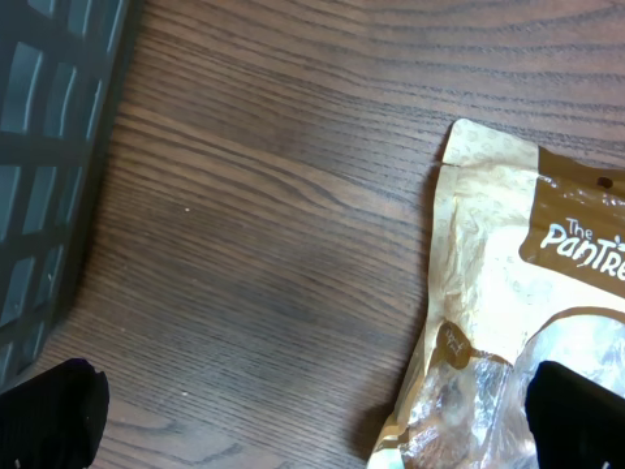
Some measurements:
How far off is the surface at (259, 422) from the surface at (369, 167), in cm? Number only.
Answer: 15.6
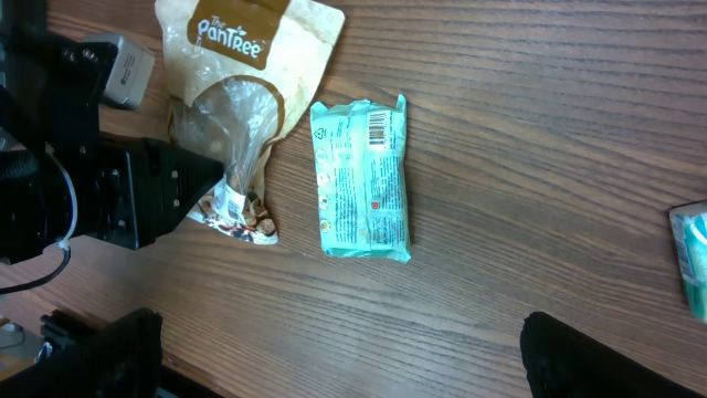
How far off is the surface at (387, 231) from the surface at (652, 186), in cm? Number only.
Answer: 18.3
